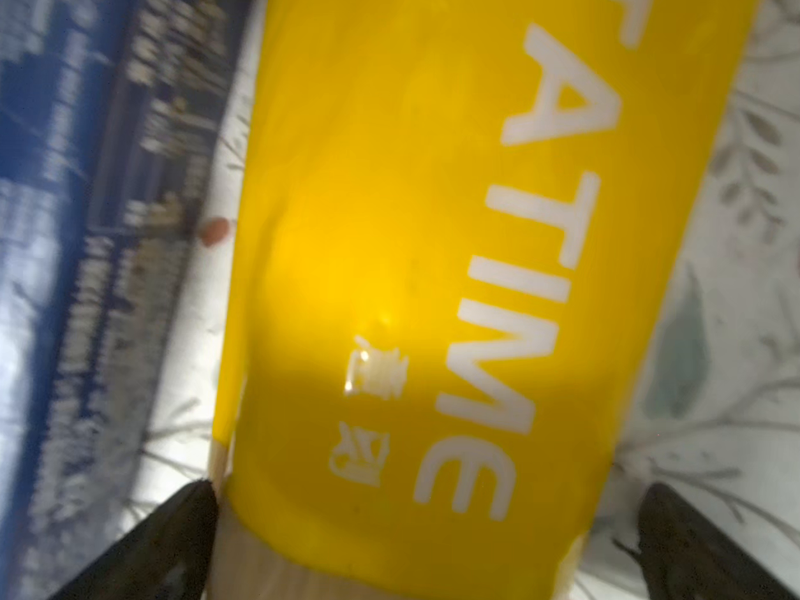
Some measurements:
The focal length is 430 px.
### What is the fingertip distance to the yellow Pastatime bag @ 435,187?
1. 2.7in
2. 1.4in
1

